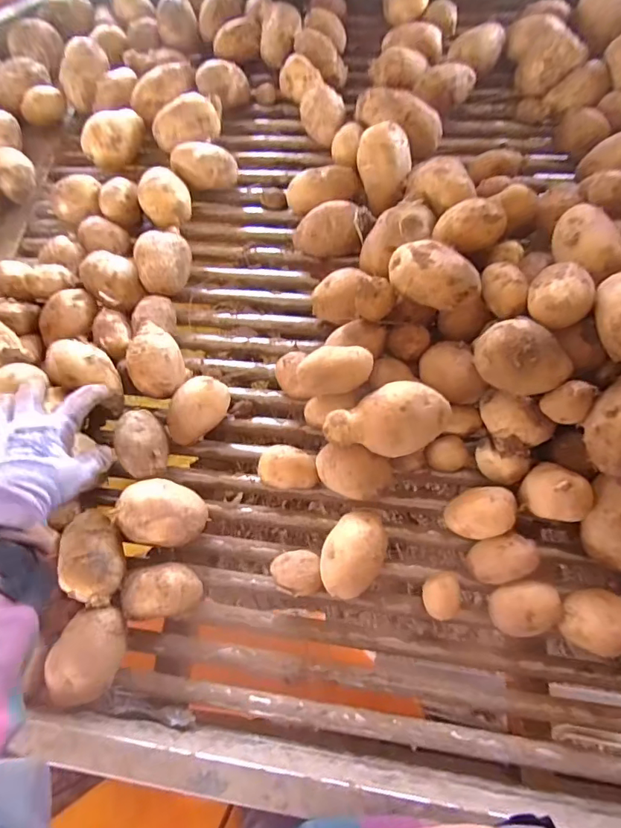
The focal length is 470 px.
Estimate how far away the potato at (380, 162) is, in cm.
53.1
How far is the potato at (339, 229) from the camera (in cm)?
51.2
